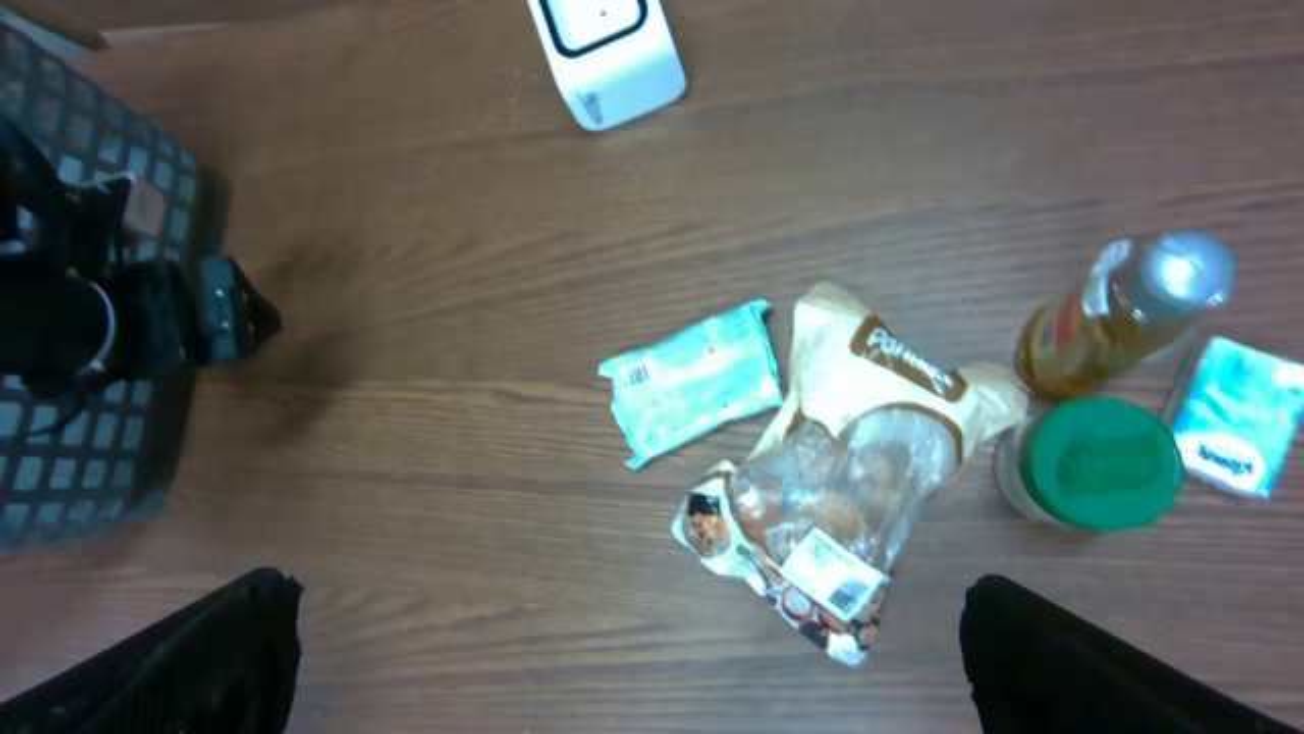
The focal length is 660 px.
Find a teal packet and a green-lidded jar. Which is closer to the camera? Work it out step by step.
Teal packet: at (695, 380), depth ~ 44.1 cm
Green-lidded jar: at (1089, 459), depth ~ 31.8 cm
Compare the depths: 31.8 < 44.1
Closer to the camera: green-lidded jar
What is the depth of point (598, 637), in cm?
45.1
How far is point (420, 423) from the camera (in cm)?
52.2
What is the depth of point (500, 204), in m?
0.540
